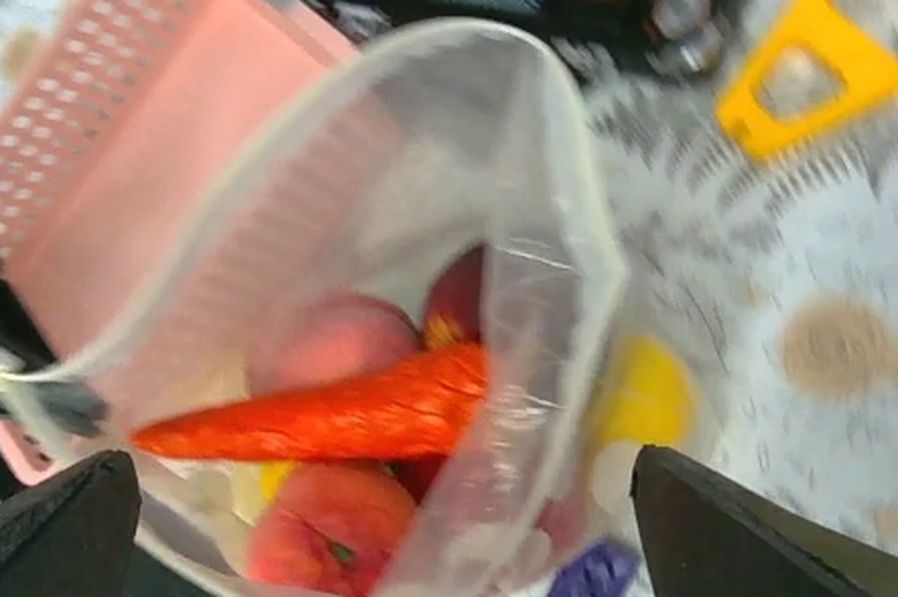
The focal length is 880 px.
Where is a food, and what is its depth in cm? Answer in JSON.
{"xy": [346, 340], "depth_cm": 31.1}
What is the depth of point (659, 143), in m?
0.44
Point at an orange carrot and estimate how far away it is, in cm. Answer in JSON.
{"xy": [395, 413], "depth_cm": 28.7}
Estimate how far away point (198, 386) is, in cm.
30.2
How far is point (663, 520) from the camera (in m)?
0.14
